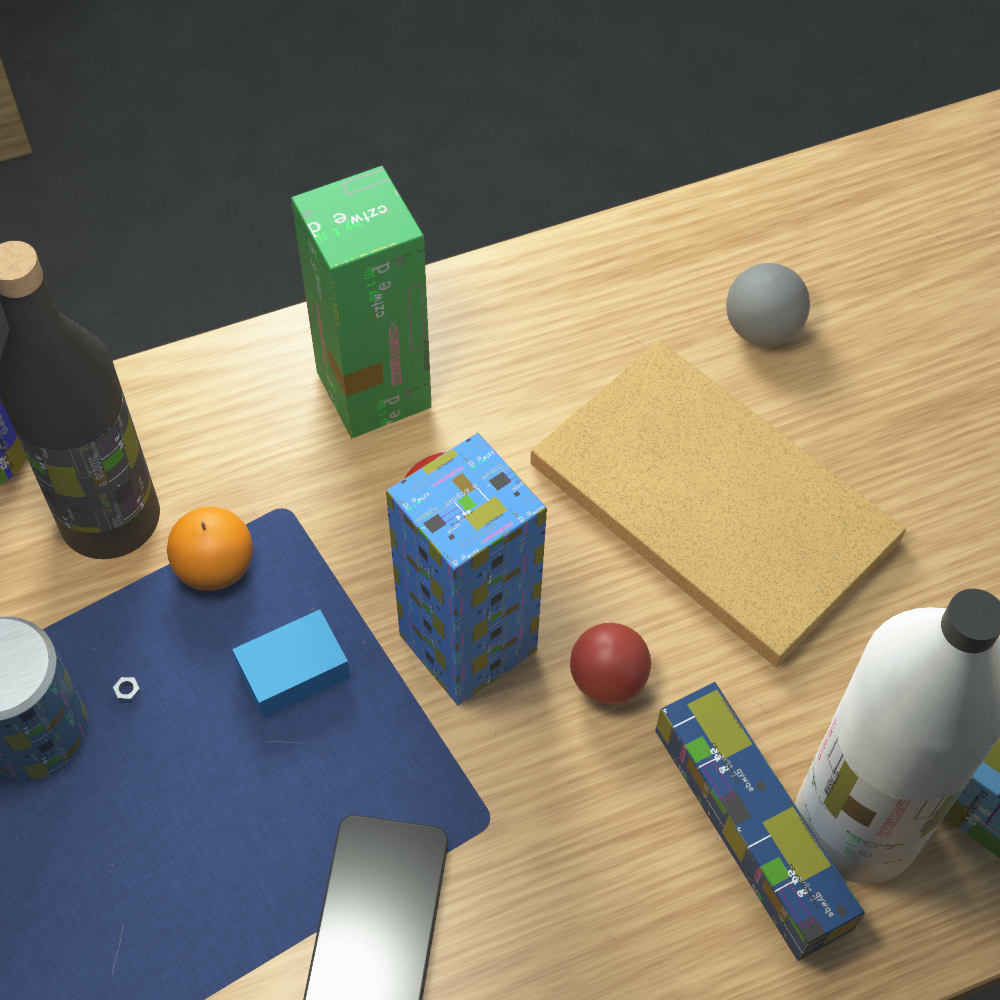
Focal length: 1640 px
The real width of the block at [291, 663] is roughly 2.7 inches.
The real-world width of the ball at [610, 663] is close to 2.2 inches.
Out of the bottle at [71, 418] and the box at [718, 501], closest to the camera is the bottle.
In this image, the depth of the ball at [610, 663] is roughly 44.0 inches.
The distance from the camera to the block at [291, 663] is 45.0 inches.
